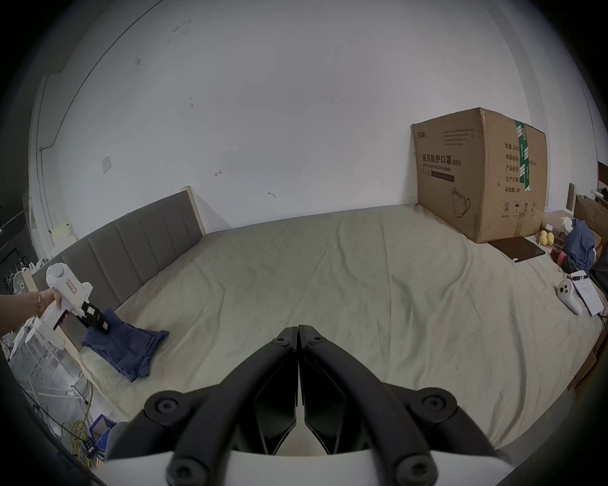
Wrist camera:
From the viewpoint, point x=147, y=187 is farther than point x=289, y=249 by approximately 42.5cm.
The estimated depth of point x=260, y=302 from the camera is 48.1cm.
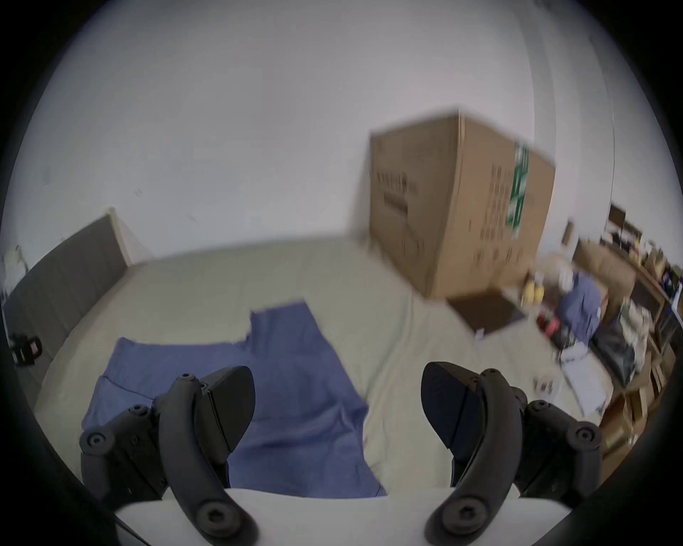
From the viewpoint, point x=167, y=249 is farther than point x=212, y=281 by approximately 16.6cm.
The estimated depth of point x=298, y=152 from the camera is 80.1cm.
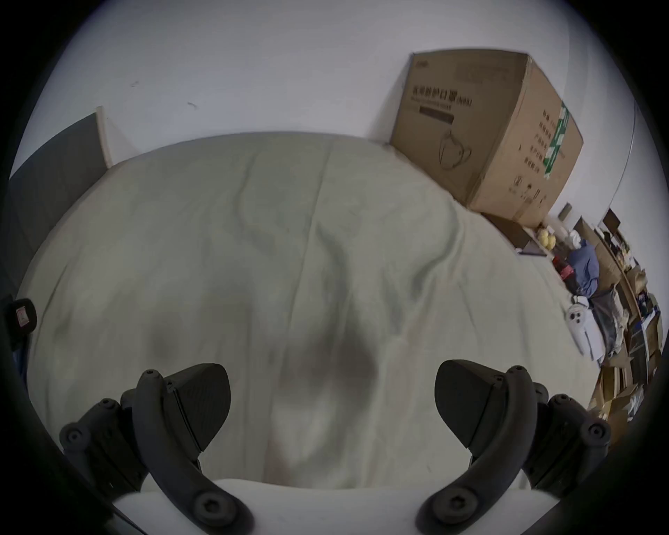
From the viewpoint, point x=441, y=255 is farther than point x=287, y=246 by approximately 4.1cm.
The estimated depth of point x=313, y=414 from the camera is 11.1cm.
